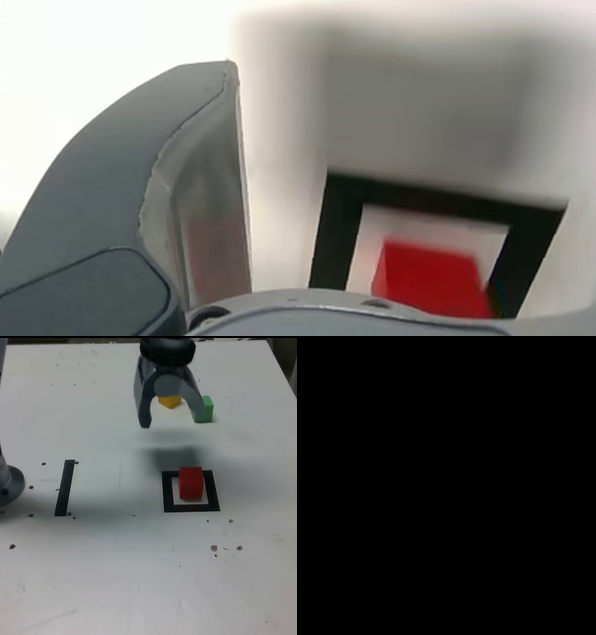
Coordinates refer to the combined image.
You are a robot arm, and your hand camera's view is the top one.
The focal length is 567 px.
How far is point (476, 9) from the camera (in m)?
0.196
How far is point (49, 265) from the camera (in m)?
0.074
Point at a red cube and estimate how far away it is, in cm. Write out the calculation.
Location: (433, 278)
Edges: (378, 266), (484, 292)
Span in the image = √((484 − 378)² + (292 − 266)²) = 109 px
Actual span ≈ 4.4 cm
Depth = focal length × actual span ÷ span in the image = 567 × 4.4 ÷ 109 = 22.9 cm
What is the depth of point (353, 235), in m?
0.257
